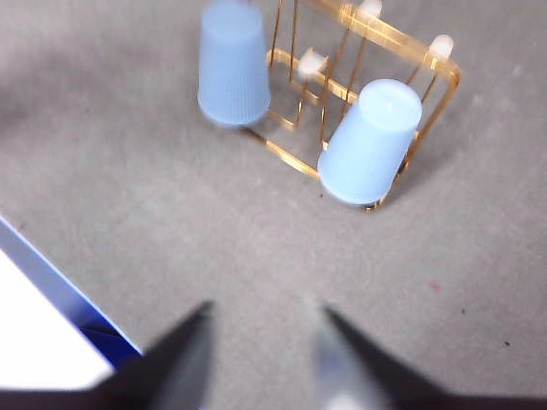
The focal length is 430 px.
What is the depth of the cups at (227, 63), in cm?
41.8
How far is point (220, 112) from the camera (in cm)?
44.9
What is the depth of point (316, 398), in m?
0.418
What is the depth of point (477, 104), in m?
0.559
